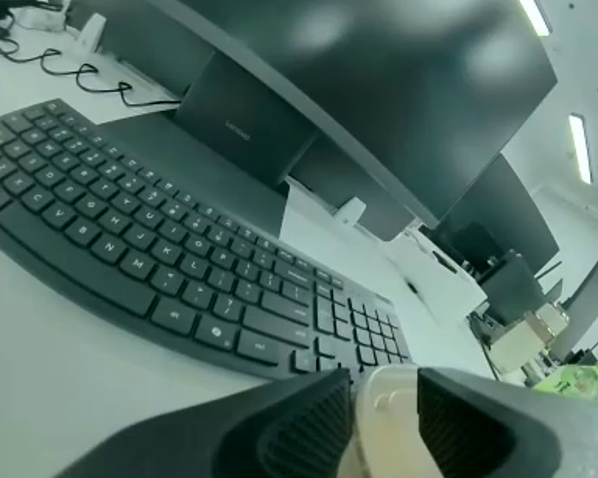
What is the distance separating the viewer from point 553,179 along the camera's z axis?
2227mm

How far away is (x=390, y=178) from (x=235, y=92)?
21.8 cm

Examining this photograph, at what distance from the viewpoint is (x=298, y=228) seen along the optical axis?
0.322m

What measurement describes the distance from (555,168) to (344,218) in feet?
13.551

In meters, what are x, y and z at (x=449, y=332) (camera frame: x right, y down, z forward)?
(0.279, 0.185, 0.367)

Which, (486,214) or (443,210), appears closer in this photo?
(443,210)

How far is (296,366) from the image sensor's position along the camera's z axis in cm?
14.0

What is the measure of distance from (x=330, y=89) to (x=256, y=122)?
0.122 meters

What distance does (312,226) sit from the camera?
1.165 feet

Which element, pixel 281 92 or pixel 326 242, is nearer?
pixel 281 92

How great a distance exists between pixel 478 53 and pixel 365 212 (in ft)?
1.072

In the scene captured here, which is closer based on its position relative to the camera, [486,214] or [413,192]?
[413,192]

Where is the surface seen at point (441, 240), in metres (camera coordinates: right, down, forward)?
(0.517, 0.001, 0.756)

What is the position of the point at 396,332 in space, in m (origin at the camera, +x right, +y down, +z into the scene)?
(0.101, 0.103, 0.227)

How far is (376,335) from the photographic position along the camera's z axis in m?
0.205

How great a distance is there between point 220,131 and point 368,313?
285mm

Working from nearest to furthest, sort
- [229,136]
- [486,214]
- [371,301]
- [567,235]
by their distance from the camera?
[371,301] < [229,136] < [486,214] < [567,235]

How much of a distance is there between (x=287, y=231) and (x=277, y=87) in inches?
6.22

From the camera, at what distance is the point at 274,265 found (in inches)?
7.89

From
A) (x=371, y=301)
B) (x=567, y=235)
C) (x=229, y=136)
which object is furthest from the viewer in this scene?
(x=567, y=235)

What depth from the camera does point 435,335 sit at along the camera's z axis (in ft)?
1.059

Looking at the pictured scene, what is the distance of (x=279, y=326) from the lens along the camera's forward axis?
0.517 ft

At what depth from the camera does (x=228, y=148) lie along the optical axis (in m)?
0.313
